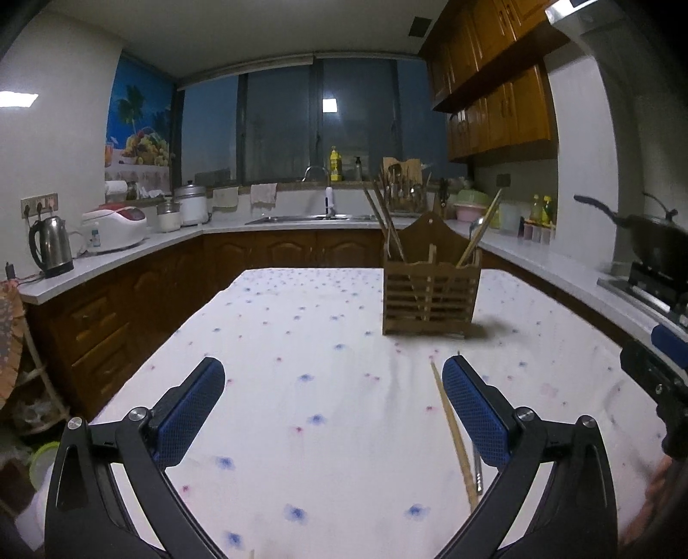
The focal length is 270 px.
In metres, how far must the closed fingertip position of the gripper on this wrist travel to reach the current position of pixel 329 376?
0.192

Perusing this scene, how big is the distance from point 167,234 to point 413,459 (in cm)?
159.8

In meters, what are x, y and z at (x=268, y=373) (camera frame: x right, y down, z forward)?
(-0.077, 0.112, 0.311)

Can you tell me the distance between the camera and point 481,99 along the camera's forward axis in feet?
3.653

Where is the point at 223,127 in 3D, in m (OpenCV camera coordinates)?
(-0.952, -1.374, 1.912)

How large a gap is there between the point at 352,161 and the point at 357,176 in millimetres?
129

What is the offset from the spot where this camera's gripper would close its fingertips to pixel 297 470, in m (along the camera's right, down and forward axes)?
(-0.028, 0.121, 0.050)

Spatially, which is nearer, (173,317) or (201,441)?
(201,441)

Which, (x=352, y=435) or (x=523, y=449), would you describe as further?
(x=352, y=435)

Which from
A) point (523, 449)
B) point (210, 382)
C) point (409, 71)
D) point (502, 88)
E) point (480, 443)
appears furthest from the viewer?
point (409, 71)

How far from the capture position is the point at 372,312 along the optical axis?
476 mm

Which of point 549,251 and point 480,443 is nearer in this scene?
point 480,443

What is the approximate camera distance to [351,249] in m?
1.458

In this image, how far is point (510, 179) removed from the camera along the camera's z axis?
54.32 inches

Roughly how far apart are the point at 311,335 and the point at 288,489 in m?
0.256

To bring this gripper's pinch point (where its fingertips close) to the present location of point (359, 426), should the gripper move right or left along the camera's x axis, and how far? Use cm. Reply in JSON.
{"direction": "right", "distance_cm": 2.7}

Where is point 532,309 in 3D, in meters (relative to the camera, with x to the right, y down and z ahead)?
(0.422, 0.056, 0.436)

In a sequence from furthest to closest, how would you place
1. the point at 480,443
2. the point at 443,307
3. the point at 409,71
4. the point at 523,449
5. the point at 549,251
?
1. the point at 409,71
2. the point at 549,251
3. the point at 443,307
4. the point at 480,443
5. the point at 523,449

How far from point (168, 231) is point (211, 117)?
48.70 inches

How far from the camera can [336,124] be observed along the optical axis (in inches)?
74.38

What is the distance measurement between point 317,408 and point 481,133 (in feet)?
5.505

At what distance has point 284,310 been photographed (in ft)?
1.605

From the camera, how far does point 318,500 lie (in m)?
0.152

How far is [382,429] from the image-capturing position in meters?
0.224

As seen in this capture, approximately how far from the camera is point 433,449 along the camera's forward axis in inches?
7.59

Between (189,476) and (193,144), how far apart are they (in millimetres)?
2563

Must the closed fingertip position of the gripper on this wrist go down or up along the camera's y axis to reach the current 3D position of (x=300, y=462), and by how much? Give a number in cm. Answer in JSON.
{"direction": "down", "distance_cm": 11.8}
